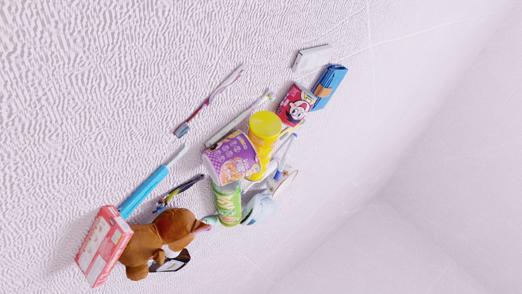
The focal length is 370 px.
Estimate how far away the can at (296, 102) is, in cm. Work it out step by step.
Edges: (307, 89), (282, 123)
Actual size across the view ≈ 10.0 cm
Size in the image = √((307 − 282)² + (123 − 89)²) = 42 px
Distance from the camera = focal length × actual size / size in the image = 370 × 10.0 / 42 = 88.1 cm
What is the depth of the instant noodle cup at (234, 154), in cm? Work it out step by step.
Edges: (207, 170), (254, 146)
Actual size across the view ≈ 11.4 cm
Size in the image = √((254 − 207)² + (170 − 146)²) = 53 px
Distance from the camera = focal length × actual size / size in the image = 370 × 11.4 / 53 = 79.6 cm
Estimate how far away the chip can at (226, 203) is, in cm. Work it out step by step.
Edges: (228, 183), (231, 227)
Actual size across the view ≈ 11.5 cm
Size in the image = √((231 − 228)² + (227 − 183)²) = 44 px
Distance from the camera = focal length × actual size / size in the image = 370 × 11.5 / 44 = 96.7 cm
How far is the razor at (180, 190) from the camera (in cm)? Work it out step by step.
Edges: (152, 212), (203, 174)
Actual size across the view ≈ 14.2 cm
Size in the image = √((203 − 152)² + (212 − 174)²) = 64 px
Distance from the camera = focal length × actual size / size in the image = 370 × 14.2 / 64 = 82.1 cm
